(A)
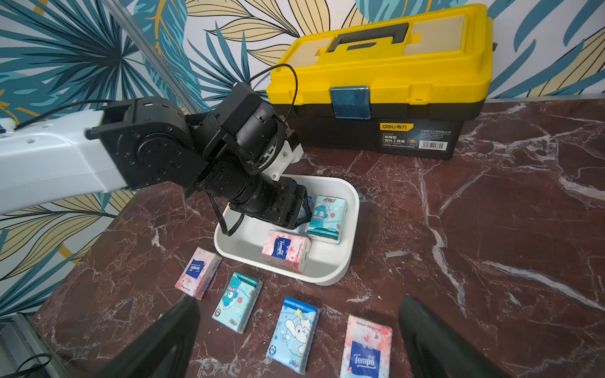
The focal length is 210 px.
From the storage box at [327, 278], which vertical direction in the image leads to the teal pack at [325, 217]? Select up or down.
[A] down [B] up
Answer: [B]
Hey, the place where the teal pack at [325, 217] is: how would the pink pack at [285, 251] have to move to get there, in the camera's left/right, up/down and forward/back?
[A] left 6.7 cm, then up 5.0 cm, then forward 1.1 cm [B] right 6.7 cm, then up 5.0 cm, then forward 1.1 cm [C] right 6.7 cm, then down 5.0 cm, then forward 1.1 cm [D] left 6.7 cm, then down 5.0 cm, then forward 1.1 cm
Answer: [B]
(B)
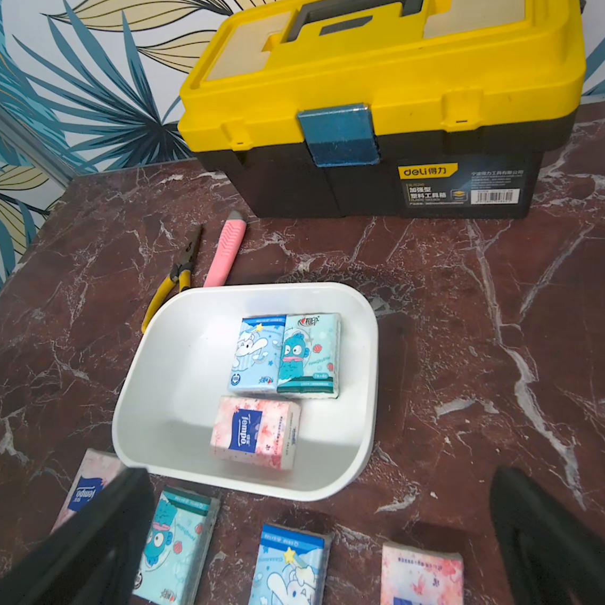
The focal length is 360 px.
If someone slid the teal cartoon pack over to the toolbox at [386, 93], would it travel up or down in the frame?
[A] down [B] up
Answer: [B]
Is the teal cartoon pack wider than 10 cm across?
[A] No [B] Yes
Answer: [A]
